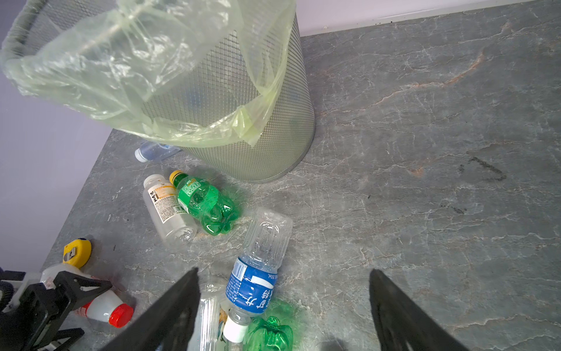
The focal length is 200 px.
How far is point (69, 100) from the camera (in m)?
0.136
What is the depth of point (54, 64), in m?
0.105
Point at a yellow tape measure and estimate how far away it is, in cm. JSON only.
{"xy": [76, 251], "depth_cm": 43.4}
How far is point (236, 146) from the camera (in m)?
0.236
